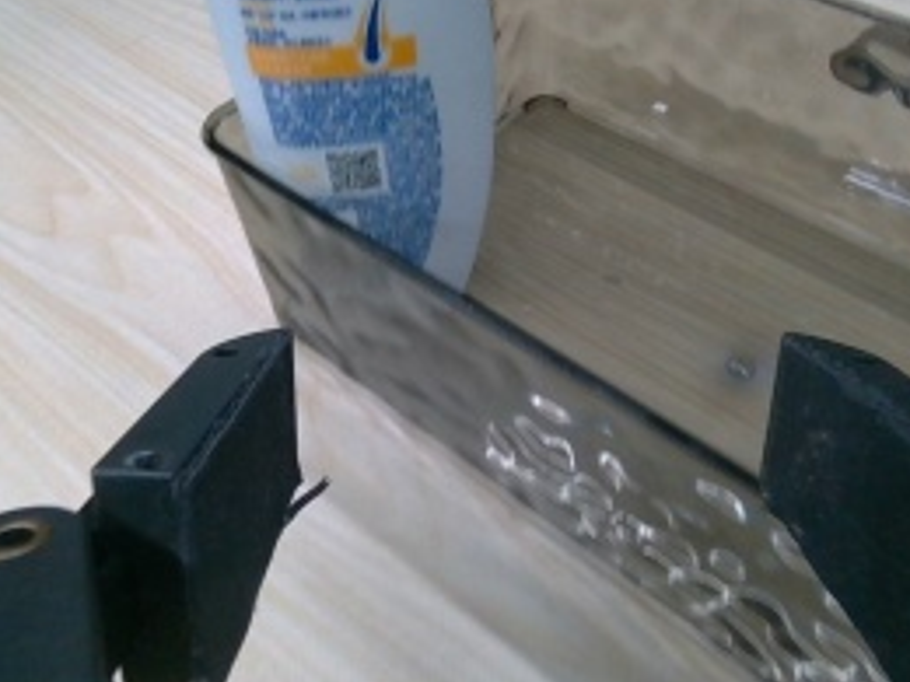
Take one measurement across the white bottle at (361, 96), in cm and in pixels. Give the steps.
Physical size ≈ 5.7 cm
Edge pixels: (236, 96), (491, 96)
Size in pixels = 491 - 236 = 255 px
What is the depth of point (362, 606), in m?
0.193
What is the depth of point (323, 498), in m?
0.211
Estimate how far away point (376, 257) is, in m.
0.161
